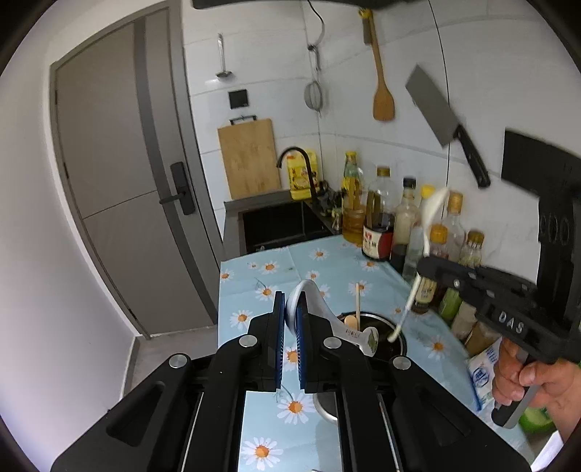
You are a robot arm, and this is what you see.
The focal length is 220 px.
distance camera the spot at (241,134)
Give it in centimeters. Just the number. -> 94.4
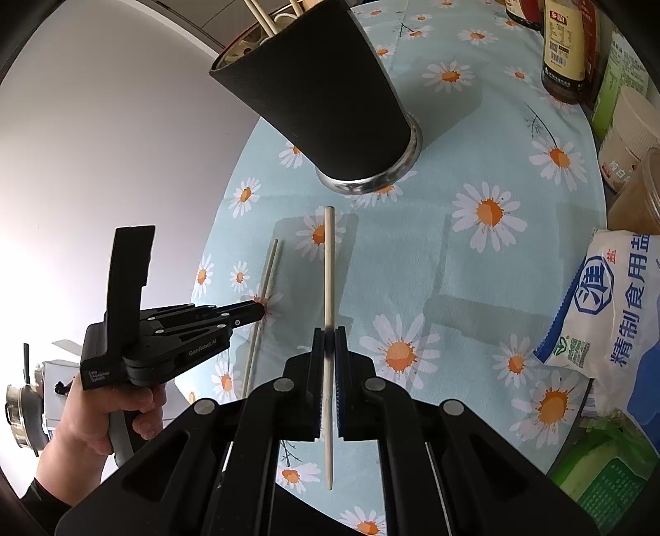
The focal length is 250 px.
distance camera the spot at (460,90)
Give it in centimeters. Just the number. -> 19.2
